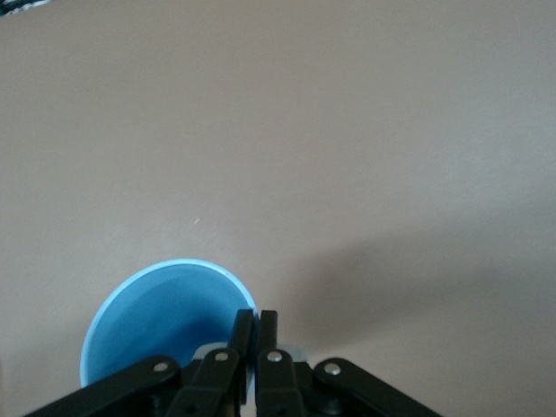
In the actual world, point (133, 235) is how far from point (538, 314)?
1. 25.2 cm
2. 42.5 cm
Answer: 2
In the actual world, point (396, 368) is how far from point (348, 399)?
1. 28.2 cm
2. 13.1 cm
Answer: 1
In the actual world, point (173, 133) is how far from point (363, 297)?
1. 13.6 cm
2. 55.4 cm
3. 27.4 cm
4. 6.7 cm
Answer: 3
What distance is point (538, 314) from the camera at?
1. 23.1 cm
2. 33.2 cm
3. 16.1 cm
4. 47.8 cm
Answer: 2
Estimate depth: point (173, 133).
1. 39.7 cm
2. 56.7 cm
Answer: 1
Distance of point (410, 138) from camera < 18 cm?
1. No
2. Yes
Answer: 1
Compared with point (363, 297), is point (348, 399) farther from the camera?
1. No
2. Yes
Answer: 1
